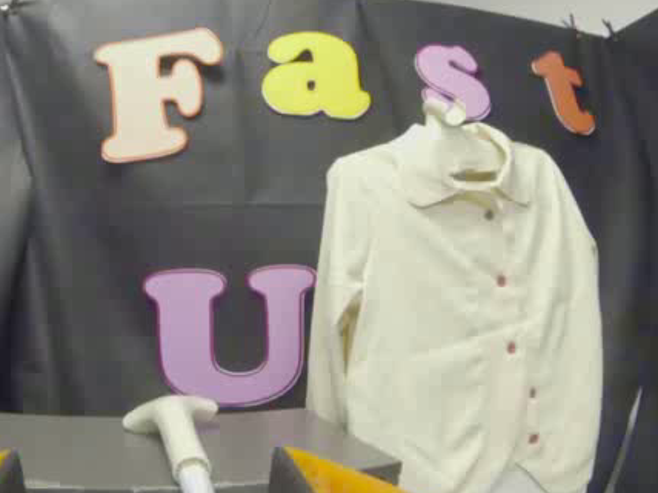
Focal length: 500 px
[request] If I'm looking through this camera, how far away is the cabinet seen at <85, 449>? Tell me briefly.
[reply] Somewhere near 16.4 inches.
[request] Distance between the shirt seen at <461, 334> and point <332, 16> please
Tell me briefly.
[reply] Around 35.5 inches.
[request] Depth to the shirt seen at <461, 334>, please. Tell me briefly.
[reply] About 23.6 inches.
